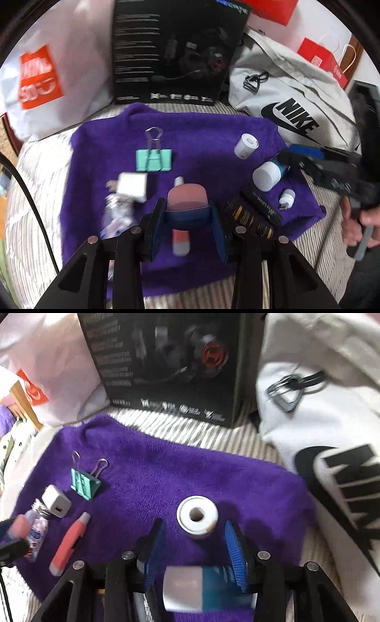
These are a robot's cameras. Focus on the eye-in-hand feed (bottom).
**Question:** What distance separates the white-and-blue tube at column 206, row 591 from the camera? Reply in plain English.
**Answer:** From where the picture was taken, the white-and-blue tube at column 206, row 591 is about 8.5 cm away.

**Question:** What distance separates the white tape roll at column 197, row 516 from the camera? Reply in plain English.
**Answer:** From where the picture was taken, the white tape roll at column 197, row 516 is about 12.6 cm away.

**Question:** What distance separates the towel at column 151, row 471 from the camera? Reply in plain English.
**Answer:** From where the picture was taken, the towel at column 151, row 471 is about 17.5 cm away.

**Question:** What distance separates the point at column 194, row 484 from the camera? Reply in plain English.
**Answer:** From where the picture was taken, the point at column 194, row 484 is about 16.2 cm away.

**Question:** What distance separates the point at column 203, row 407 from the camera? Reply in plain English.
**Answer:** From where the picture was taken, the point at column 203, row 407 is about 20.2 cm away.

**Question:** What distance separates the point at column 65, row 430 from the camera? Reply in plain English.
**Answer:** From where the picture was taken, the point at column 65, row 430 is about 19.9 cm away.

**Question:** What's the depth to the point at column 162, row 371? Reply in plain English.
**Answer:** The point at column 162, row 371 appears at a camera distance of 17.6 cm.

